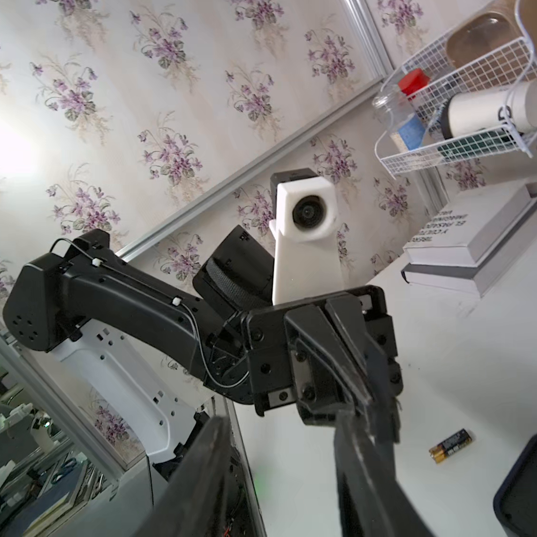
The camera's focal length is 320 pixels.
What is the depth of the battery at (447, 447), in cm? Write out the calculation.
Real size ≈ 5.0 cm
Edge pixels: (432, 457), (468, 434)
Size in pixels = √((468 − 432)² + (457 − 434)²) = 43 px
Distance = focal length × real size ÷ size in pixels = 320 × 5.0 ÷ 43 = 37.2 cm
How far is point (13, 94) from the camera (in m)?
0.59
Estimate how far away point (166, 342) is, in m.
0.31
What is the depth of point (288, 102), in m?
0.76
